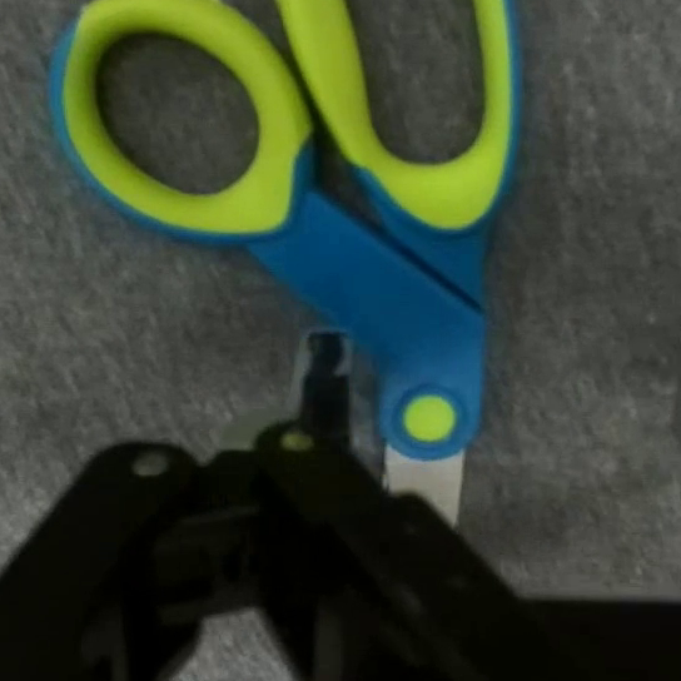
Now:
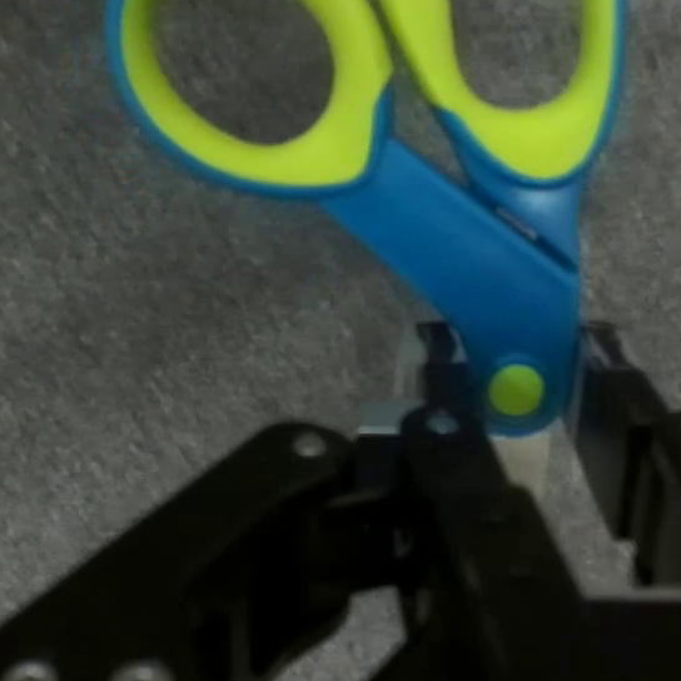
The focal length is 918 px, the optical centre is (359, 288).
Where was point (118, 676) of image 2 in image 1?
on the gripper
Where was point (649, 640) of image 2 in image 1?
on the gripper
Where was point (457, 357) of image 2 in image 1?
on the gripper
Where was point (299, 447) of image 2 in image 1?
on the gripper
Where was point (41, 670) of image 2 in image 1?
on the gripper
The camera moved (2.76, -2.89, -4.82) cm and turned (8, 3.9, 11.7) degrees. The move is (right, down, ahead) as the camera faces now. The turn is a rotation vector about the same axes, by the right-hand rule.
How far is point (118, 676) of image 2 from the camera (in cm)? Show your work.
Same point in image 1: it moves with the camera, so can't triangulate
Depth ≈ 8.2 cm
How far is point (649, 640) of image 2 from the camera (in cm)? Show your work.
Same point in image 1: it moves with the camera, so can't triangulate
Depth ≈ 8.9 cm
